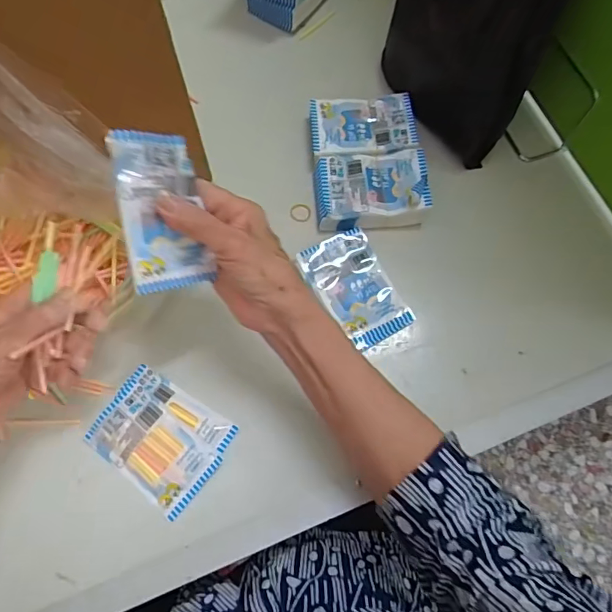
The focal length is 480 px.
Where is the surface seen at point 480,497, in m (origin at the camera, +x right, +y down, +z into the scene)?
(0.117, 0.128, 0.321)

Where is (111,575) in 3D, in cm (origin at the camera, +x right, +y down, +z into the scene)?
(-15.3, 21.2, 37.7)

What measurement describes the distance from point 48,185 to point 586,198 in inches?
19.74

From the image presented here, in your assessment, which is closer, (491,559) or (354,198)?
(491,559)

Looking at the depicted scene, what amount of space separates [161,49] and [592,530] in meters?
1.167

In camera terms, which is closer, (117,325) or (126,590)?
(126,590)

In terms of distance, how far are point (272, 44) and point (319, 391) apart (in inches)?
16.97

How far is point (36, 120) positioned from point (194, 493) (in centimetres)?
30.2

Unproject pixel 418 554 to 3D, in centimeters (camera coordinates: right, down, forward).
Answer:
(7.9, 17.3, 33.4)

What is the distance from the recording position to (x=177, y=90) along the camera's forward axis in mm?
360

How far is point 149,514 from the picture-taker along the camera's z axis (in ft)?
1.285

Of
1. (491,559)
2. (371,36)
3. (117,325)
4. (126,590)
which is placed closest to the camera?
(491,559)

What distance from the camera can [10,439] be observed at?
0.401m

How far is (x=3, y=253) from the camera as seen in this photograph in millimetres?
425

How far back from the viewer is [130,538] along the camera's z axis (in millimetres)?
386

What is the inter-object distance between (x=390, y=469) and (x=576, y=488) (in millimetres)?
920

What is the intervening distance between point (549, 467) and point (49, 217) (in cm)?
106.1

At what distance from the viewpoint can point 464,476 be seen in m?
0.324

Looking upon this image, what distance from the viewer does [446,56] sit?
44.4 centimetres

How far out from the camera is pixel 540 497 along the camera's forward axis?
1.018 m

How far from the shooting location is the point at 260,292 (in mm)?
325

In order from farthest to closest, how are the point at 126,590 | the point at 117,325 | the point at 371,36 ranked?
the point at 371,36, the point at 117,325, the point at 126,590

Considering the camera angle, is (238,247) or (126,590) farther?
(126,590)
